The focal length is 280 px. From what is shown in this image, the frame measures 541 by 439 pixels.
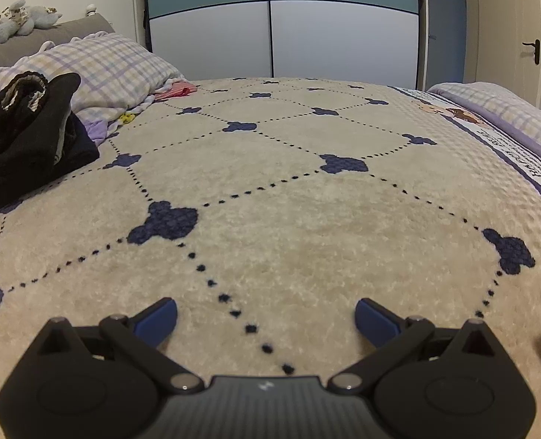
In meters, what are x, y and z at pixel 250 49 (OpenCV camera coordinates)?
(-0.112, -0.992, 1.392)

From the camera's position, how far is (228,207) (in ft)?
0.78

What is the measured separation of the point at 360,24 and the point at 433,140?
1274 mm

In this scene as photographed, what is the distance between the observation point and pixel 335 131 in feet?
1.42

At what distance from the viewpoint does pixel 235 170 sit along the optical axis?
304mm

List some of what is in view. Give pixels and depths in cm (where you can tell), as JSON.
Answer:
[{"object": "pink garment", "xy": [175, 91], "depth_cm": 80.4}, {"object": "beige blanket", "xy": [287, 204], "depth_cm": 24.2}, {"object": "plush toy", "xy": [16, 20]}, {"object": "checked pillow", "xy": [101, 70], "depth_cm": 56.2}]

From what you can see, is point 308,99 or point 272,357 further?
point 308,99

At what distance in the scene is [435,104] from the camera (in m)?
0.72

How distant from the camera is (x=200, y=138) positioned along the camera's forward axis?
421 mm

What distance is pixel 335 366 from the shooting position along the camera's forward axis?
119 millimetres

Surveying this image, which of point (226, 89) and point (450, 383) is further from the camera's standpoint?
point (226, 89)

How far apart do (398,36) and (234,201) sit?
1631 millimetres

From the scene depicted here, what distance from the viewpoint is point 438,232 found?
8.07 inches

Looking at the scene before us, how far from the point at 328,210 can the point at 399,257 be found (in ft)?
0.24

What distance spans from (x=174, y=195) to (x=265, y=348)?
184mm

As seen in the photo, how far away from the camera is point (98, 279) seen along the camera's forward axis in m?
0.17

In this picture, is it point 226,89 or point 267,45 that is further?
point 267,45

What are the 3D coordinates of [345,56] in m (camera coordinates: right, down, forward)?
(0.428, -0.938, 1.342)
